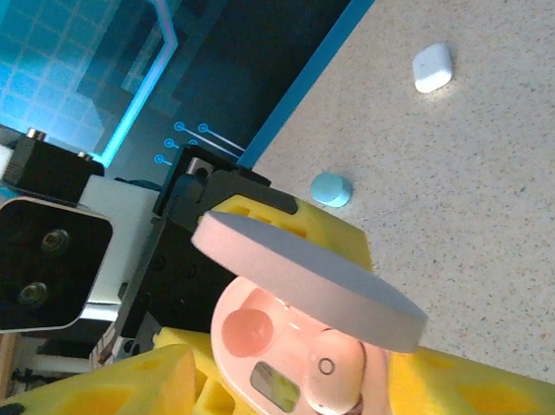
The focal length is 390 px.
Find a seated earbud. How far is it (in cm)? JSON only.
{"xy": [334, 375], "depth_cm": 9.3}
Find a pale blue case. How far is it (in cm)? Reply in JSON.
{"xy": [331, 188], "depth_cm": 50.4}
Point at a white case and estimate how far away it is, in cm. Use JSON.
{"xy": [433, 67], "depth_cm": 45.1}
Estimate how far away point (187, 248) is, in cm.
15.8
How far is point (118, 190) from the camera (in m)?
0.155
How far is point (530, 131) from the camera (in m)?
0.366
